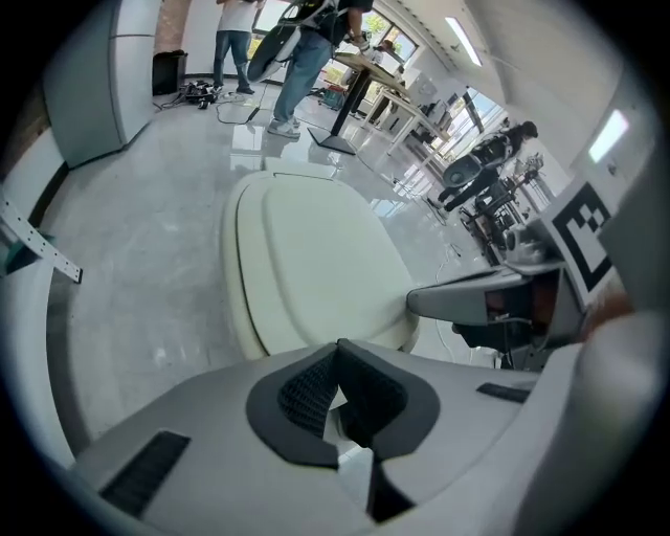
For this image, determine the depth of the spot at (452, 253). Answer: 52.7 in
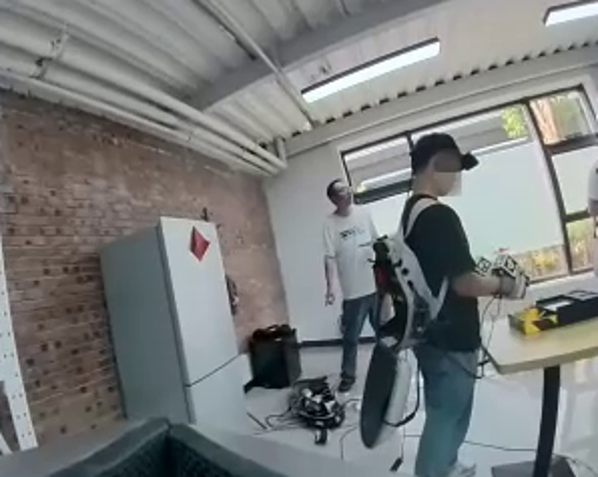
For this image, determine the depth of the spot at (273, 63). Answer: 92.2 in
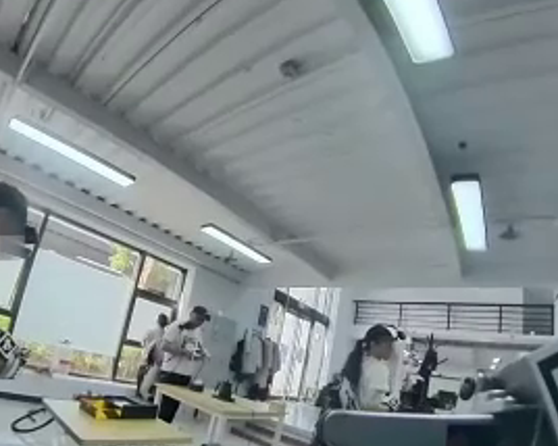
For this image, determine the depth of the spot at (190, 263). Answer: 200.7 in
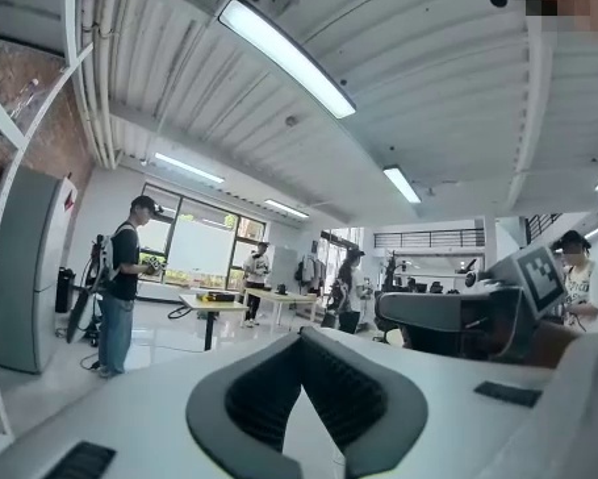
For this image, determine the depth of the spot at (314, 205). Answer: 170.7 in
